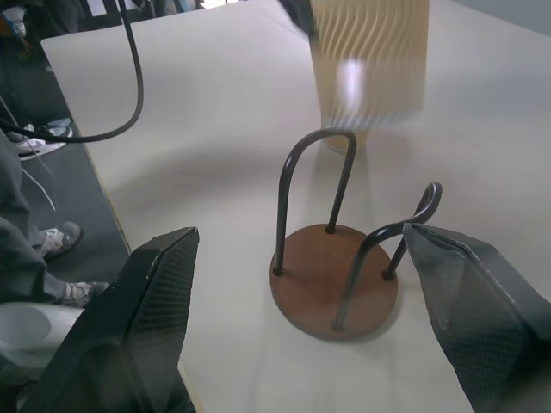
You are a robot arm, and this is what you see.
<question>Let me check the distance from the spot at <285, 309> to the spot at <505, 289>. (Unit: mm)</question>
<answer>Close to 213 millimeters.</answer>
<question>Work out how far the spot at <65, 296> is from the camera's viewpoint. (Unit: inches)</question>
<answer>The camera is 39.6 inches from the spot at <65, 296>.</answer>
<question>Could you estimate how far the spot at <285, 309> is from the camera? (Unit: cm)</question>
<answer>The depth is 26.4 centimeters.</answer>
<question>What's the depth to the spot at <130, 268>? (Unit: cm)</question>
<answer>Roughly 7.1 centimeters.</answer>
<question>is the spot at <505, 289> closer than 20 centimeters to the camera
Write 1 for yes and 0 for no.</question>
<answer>1</answer>
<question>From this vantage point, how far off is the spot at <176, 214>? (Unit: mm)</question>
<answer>The camera is 340 millimeters from the spot at <176, 214>.</answer>
